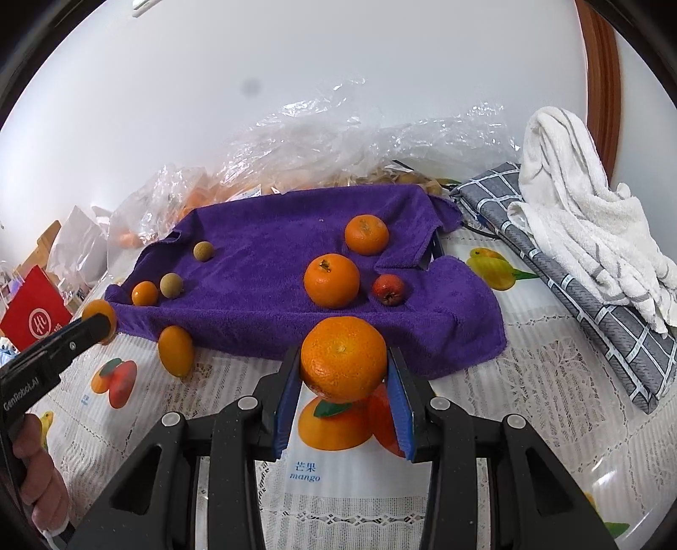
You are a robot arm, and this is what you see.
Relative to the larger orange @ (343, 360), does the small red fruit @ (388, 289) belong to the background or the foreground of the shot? the background
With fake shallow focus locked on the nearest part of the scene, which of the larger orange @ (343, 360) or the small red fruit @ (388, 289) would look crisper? the larger orange
